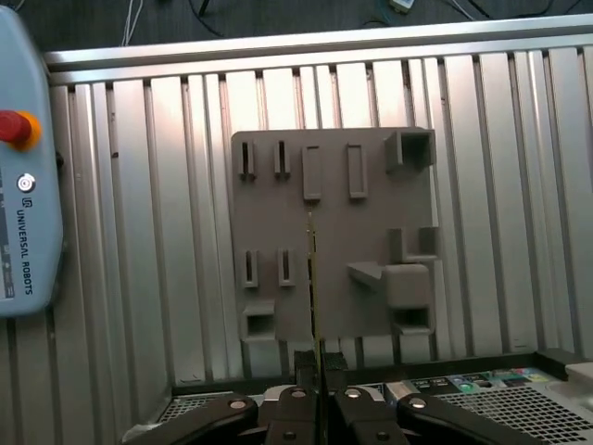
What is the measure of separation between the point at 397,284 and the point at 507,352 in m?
0.236

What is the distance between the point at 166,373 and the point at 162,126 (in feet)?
0.847

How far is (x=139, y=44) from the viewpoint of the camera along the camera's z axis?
1228 mm

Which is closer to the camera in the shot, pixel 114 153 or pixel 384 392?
pixel 384 392

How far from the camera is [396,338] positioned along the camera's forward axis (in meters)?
0.388

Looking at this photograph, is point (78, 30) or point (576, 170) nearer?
point (576, 170)

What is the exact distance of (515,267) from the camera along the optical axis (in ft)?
1.290

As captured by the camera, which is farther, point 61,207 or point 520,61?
point 520,61

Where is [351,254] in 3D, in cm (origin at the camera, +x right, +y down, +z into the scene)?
(5.9, 2.8, 38.2)

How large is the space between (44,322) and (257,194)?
0.842 feet

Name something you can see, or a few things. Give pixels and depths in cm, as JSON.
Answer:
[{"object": "holder plate", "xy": [371, 195], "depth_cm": 38.4}]

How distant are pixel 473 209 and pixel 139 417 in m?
0.415

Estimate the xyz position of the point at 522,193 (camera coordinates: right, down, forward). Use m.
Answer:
(0.247, -0.038, 0.396)

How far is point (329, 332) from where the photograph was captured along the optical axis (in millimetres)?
380

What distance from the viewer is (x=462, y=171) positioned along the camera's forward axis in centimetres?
39.5

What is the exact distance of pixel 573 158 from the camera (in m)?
0.399

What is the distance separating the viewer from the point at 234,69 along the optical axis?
0.391 meters

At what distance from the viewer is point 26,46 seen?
34.6 cm
